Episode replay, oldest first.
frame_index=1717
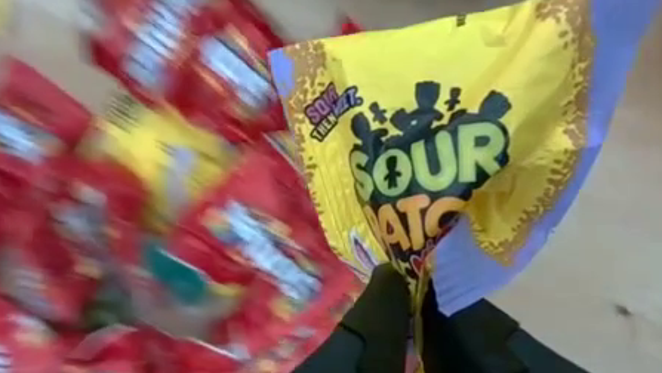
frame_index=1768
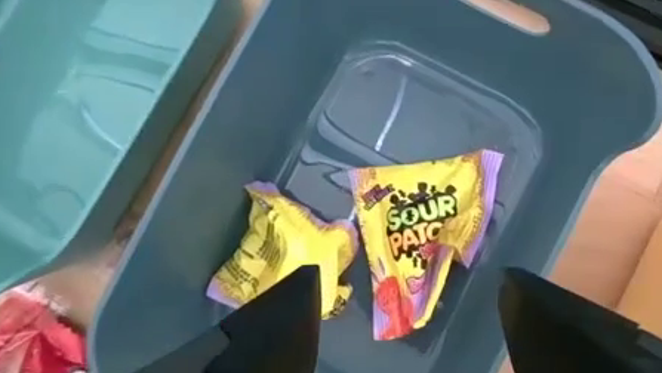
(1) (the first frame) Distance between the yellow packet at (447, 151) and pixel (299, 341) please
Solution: Around 163 mm.
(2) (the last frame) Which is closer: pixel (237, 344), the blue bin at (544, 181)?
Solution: Pixel (237, 344).
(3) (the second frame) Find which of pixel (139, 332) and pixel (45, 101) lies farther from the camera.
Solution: Pixel (45, 101).
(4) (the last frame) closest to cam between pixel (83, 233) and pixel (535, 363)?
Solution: Pixel (535, 363).
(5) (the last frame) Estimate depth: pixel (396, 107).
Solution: Around 241 mm.
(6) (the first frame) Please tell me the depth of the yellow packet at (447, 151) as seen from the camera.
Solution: Around 79 mm.
